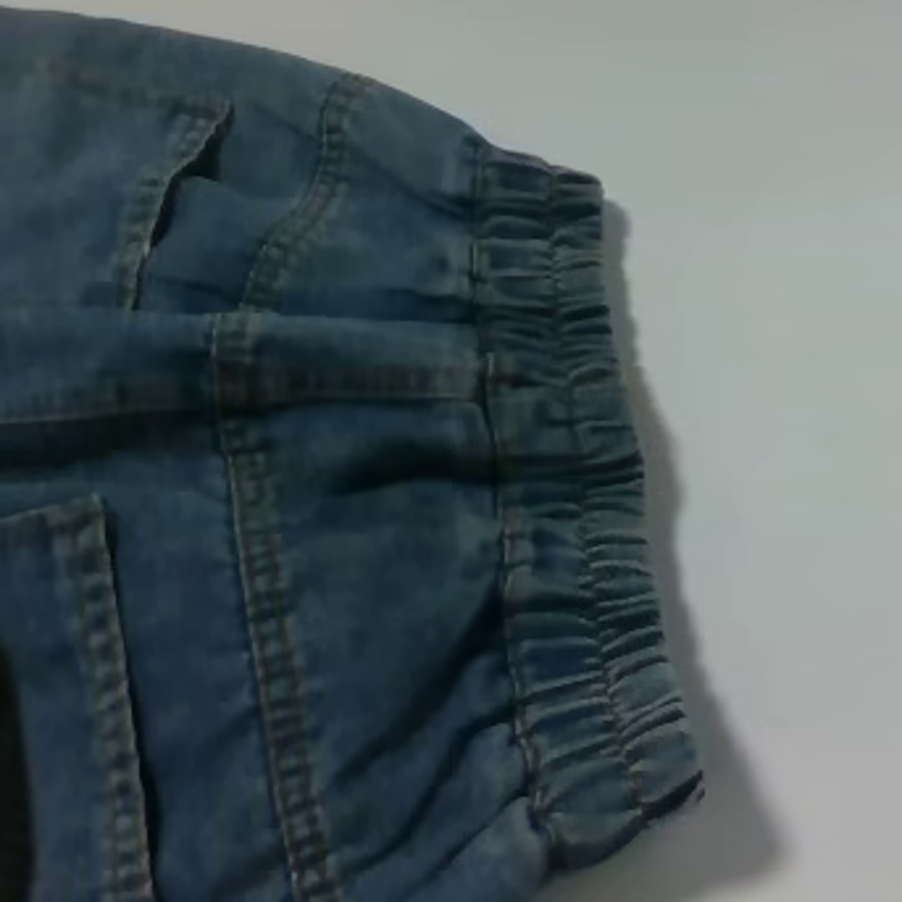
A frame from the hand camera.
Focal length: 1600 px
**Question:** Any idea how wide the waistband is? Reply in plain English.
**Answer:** Approximately 1.6 inches.

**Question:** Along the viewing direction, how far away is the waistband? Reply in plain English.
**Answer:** I'd estimate 16.8 inches.

